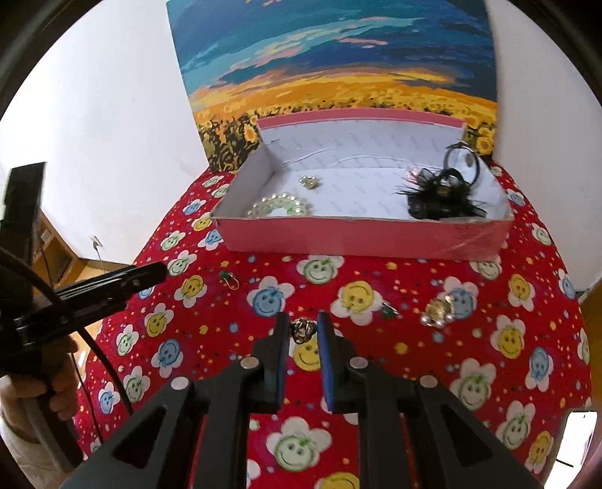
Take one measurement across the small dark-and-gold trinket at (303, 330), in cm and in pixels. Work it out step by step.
True size ≈ 1.4 cm
Endpoints: (302, 318), (304, 343)
Apparent size = √((304 − 302)² + (343 − 318)²) = 25 px
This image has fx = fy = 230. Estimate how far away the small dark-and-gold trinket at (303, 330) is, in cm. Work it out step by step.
Depth = focal length × true size ÷ apparent size = 230 × 1.4 ÷ 25 = 12.9 cm
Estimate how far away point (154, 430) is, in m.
0.04
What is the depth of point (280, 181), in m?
0.31
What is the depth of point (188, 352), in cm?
17.0
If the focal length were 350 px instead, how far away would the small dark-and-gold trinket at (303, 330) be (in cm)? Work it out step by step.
Depth = focal length × true size ÷ apparent size = 350 × 1.4 ÷ 25 = 19.6 cm
